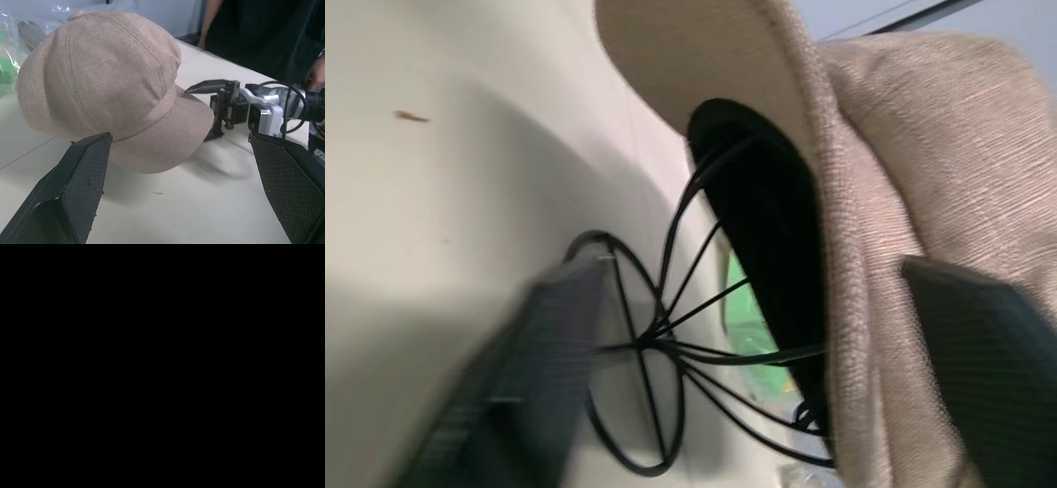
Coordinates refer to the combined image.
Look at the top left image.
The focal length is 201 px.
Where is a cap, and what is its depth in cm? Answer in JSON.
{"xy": [102, 76], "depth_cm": 15.7}
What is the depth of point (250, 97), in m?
0.283
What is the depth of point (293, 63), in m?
0.743
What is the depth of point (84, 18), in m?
0.175
